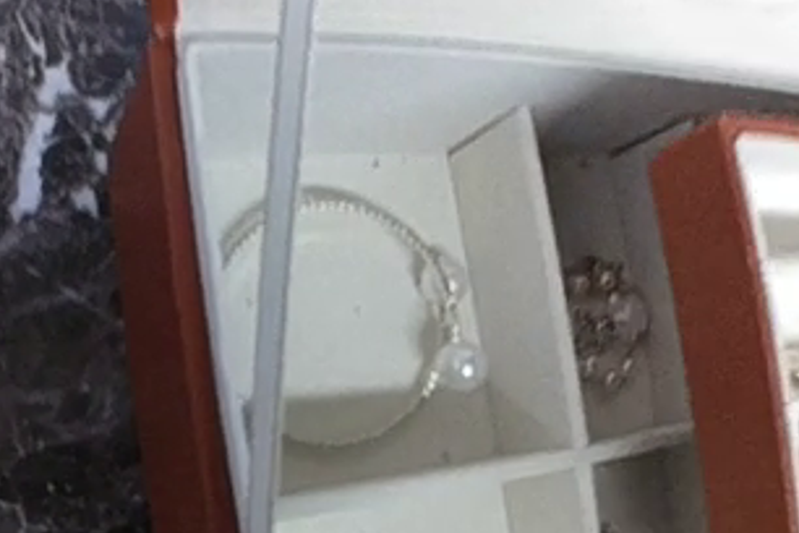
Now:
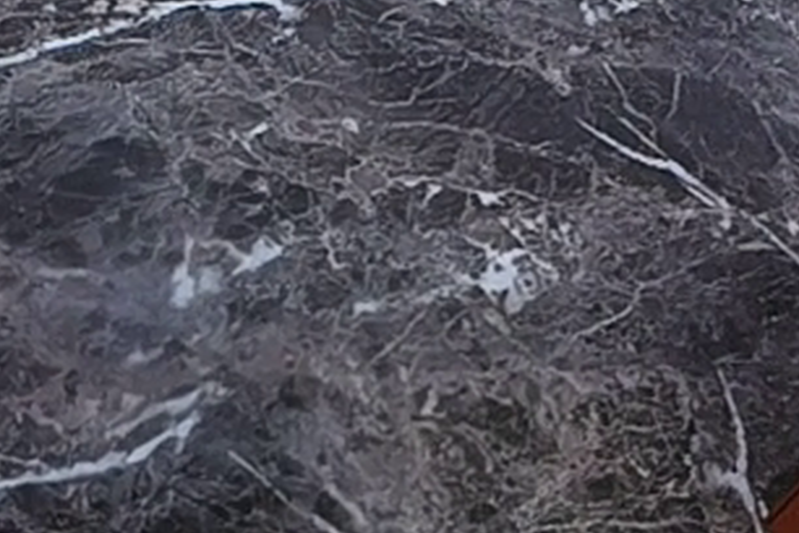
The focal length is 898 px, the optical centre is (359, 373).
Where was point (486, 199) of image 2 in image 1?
out of view
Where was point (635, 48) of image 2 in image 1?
out of view
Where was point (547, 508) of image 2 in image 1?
out of view
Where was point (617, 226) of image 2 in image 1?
out of view
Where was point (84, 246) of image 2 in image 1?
out of view
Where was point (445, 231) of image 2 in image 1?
out of view
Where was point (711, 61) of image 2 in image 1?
out of view
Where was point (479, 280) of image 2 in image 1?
out of view
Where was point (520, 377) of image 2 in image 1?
out of view
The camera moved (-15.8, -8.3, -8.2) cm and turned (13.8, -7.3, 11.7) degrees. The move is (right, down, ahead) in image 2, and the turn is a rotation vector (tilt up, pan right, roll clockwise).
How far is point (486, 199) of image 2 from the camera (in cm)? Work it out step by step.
Same point in image 1: out of view, so can't triangulate
Depth by eye ≈ 34.2 cm
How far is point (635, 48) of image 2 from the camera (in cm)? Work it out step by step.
Same point in image 1: out of view, so can't triangulate
Depth by eye ≈ 40.4 cm
